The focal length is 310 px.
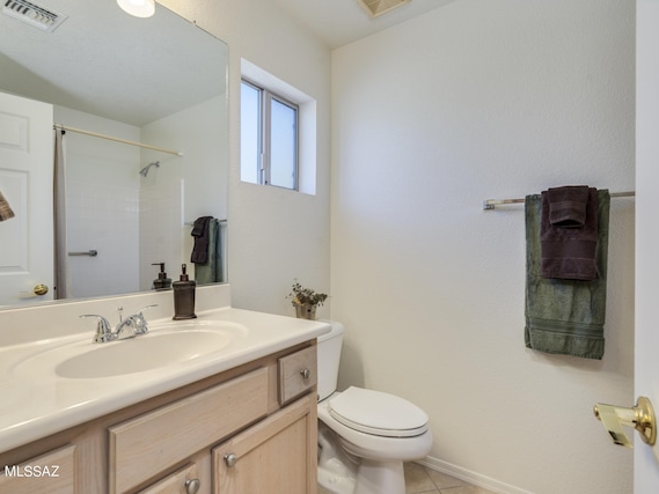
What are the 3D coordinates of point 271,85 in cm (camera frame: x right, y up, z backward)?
(-31, 88, -170)

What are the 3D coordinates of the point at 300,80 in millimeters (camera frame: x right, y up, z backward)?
(-162, 934, -1761)

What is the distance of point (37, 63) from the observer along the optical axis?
0.90 metres

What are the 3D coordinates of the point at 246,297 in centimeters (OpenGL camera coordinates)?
(-39, -24, -146)

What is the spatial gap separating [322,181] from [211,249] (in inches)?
34.2

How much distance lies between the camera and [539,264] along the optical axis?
136 cm

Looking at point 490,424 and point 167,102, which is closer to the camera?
point 167,102

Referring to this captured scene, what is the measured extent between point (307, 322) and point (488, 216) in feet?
3.43

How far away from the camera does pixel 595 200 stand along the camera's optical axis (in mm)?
1251

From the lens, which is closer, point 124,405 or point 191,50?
point 124,405

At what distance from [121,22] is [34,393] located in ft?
3.81

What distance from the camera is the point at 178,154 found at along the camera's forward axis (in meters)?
1.22

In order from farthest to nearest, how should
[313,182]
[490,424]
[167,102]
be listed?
1. [313,182]
2. [490,424]
3. [167,102]

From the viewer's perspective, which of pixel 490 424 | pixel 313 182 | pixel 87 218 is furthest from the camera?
pixel 313 182

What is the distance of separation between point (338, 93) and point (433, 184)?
2.83ft

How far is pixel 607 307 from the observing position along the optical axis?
1.28m

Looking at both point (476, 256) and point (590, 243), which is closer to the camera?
point (590, 243)

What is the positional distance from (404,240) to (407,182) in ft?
1.05

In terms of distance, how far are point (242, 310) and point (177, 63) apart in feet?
3.32

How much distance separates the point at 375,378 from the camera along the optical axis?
1.83 m

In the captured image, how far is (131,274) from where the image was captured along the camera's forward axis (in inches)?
42.6

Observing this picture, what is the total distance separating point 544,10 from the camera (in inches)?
54.7

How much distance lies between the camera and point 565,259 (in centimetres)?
127
